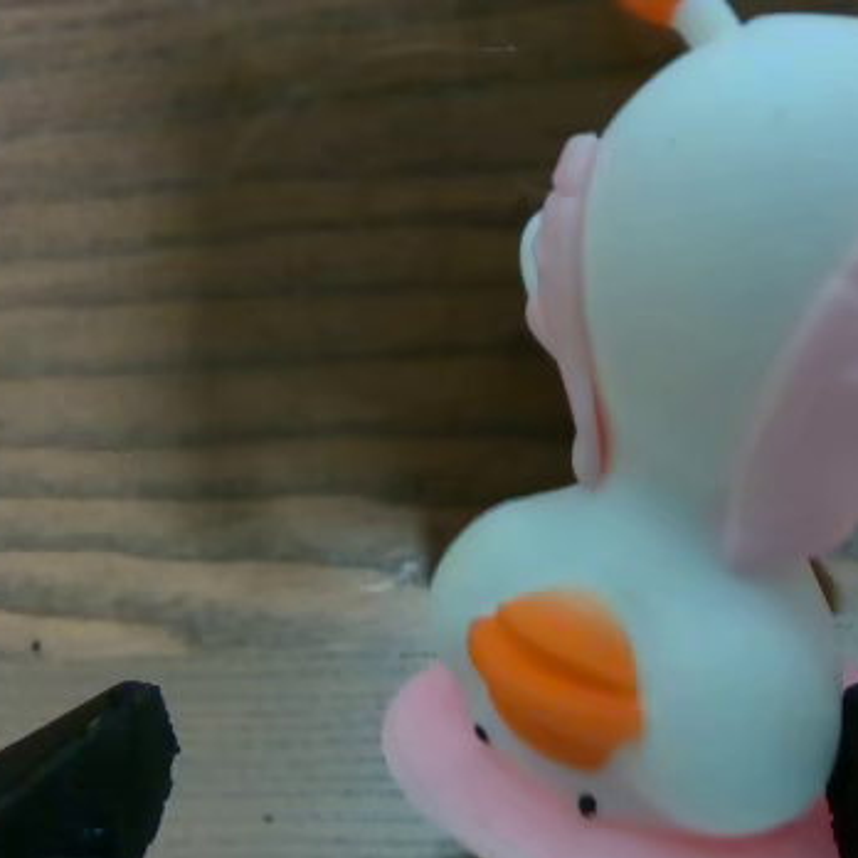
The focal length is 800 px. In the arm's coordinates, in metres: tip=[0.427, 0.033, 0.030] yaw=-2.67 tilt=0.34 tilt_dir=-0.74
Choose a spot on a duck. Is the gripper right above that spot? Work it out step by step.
Duck: pixel (772, 393)
Going straight down, the gripper lands at: (476, 727)
Error right in the picture ≈ 0.029 m
Error up in the picture ≈ 0.041 m
Picture right, in the arm's axes = (cos(yaw), sin(yaw)) = (cos(-2.67), sin(-2.67)) = (-0.891, -0.454)
Picture up, in the arm's axes = (-sin(yaw), cos(yaw)) = (0.454, -0.891)
Move = error right * picture right + error up * picture up = 0.029 * (-0.891, -0.454) + 0.041 * (0.454, -0.891) = (-0.007, -0.050) m
Goal = tip + move = (0.427, 0.033) + (-0.007, -0.050) = (0.420, -0.017) m
Length of the move = sqrt((-0.007)^2 + (-0.050)^2) = 0.050 m
Lined up (within 0.02 m)? 0.050 >= 0.02, so no
